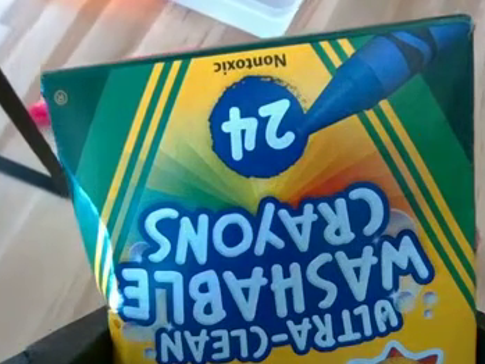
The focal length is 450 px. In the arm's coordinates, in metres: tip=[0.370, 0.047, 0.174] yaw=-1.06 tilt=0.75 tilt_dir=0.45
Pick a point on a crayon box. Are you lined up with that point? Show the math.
Crayon box: at (268, 157)
Spot straight below the gripper: (296, 319)
Error right in the picture ≈ -0.010 m
Error up in the picture ≈ 0.017 m
Picture right, in the arm's axes = (cos(yaw), sin(yaw)) = (cos(-1.06), sin(-1.06)) = (0.489, -0.872)
Picture up, in the arm's axes = (-sin(yaw), cos(yaw)) = (0.872, 0.489)
Move = error right × picture right + error up × picture up = -0.010 × (0.489, -0.872) + 0.017 × (0.872, 0.489) = (0.010, 0.017) m
New position = tip + move = (0.370, 0.047) + (0.010, 0.017) = (0.380, 0.064) m
Distance to move = √(0.010² + 0.017²) = 0.01972 m
Lined up (within 0.02 m)? 0.01972 < 0.02, so yes
